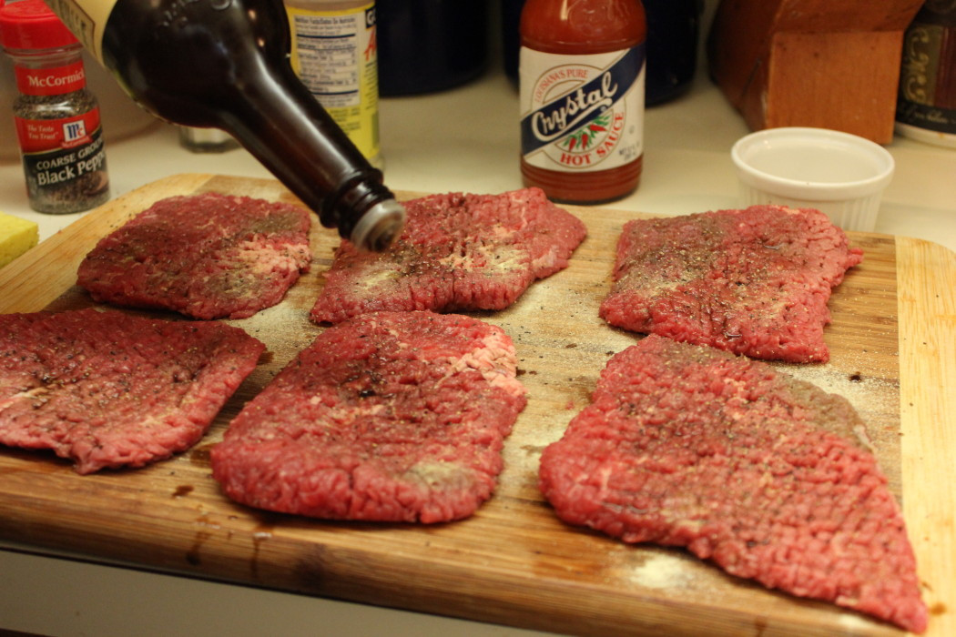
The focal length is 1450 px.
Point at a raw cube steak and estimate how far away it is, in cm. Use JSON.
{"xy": [378, 423], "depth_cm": 55.8}
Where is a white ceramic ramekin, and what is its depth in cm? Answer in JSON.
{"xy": [815, 173], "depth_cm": 73.2}
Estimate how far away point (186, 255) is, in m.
0.659
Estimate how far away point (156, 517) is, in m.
0.529
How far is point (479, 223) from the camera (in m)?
0.682
